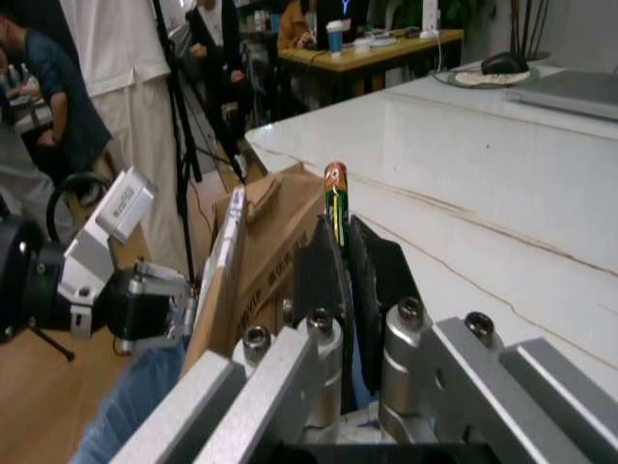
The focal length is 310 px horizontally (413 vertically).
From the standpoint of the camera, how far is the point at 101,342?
146.5cm

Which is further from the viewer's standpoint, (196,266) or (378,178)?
(196,266)

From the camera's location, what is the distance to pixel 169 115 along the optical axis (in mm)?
1213

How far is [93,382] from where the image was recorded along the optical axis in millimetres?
1299

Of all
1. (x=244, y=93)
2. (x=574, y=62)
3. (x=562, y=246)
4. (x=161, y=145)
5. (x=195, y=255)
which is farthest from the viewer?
(x=244, y=93)

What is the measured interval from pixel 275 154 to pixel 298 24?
1.961 metres

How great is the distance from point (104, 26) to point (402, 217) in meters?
1.112

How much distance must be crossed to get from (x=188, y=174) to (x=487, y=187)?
119.6 cm

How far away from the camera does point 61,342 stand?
58.57 inches

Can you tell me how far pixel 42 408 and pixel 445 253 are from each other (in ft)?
5.124

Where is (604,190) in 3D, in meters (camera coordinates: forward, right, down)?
(0.380, 0.368, -0.041)

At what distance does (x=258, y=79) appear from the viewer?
3.190 m

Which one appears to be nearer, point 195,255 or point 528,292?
point 528,292

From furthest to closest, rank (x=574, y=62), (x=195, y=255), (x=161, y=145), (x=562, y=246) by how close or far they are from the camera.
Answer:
1. (x=574, y=62)
2. (x=195, y=255)
3. (x=161, y=145)
4. (x=562, y=246)

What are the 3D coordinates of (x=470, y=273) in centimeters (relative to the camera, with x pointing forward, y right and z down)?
(31.9, 16.9, 2.9)

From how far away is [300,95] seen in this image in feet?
7.761

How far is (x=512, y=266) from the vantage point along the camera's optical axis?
31.7cm

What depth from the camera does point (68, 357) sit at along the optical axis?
1.402 metres

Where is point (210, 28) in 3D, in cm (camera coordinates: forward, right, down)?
(253.7, -76.5, -125.7)

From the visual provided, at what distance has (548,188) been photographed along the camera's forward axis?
0.405 m

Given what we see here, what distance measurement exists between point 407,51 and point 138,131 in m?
1.278

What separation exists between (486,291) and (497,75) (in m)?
0.710

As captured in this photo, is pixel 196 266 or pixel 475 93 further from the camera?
pixel 196 266
